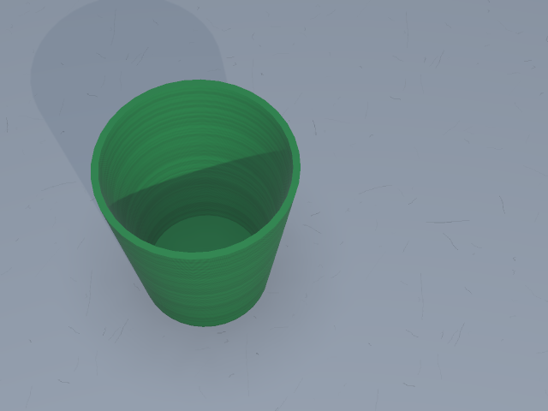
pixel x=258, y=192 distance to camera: 55 cm
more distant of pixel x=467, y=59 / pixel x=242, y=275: Pixel x=467, y=59
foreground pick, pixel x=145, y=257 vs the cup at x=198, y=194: Pixel x=145, y=257
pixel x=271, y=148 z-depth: 51 cm
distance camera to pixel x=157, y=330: 56 cm
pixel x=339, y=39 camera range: 64 cm
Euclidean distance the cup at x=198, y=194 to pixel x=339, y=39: 13 cm
